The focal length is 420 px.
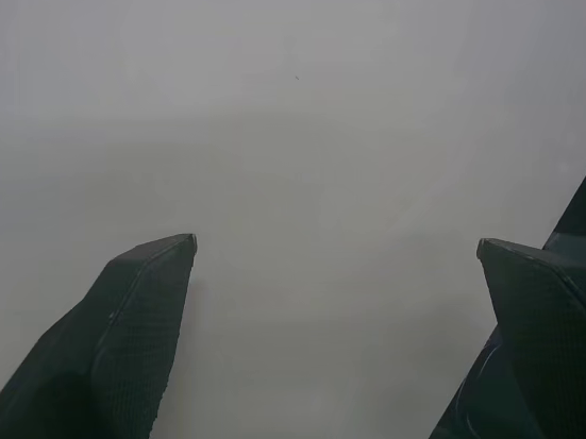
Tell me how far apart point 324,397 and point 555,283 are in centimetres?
6.6

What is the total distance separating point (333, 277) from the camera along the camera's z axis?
12.2 centimetres

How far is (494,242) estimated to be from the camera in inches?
3.75

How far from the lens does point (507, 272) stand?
0.086 meters

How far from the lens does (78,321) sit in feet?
0.205

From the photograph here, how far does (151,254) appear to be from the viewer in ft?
0.256

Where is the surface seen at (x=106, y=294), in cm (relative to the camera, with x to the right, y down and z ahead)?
(-2.9, 1.2, 6.6)

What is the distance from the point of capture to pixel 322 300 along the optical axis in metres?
0.119

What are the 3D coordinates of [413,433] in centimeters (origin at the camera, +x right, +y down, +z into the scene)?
(3.2, 5.7, 10.8)

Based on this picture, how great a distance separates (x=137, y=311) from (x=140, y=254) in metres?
0.014

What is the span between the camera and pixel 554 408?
0.067m

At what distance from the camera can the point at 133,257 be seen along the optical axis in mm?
77

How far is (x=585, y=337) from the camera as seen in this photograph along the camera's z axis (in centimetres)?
6.0

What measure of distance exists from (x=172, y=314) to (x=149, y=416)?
0.065 ft

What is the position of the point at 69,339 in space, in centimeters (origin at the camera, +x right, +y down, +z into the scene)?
(-3.2, 1.7, 6.0)

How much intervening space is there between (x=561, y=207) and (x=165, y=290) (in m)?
0.128
